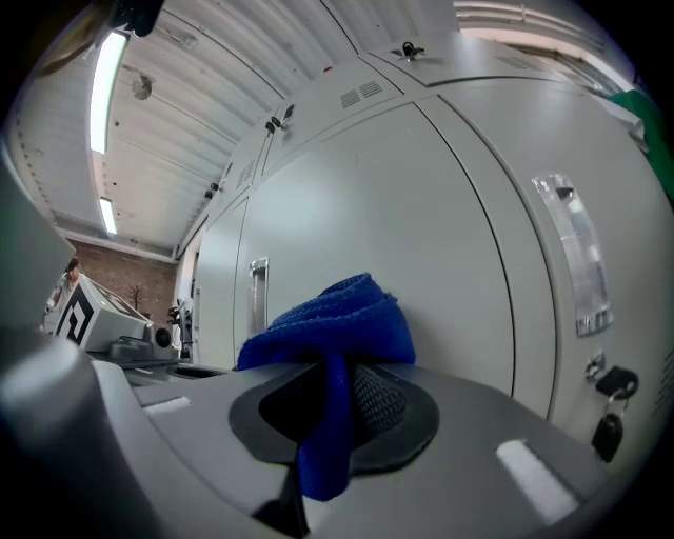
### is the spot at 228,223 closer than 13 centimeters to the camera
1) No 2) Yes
1

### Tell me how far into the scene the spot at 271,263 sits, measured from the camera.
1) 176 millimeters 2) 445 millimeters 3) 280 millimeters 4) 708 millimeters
1

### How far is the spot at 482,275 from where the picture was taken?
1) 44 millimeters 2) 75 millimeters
2

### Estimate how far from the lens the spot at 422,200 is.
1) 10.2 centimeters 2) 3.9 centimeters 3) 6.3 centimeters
1

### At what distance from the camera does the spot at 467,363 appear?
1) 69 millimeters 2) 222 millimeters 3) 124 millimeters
1

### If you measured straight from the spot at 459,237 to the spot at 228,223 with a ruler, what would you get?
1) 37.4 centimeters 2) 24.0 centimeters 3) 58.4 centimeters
1

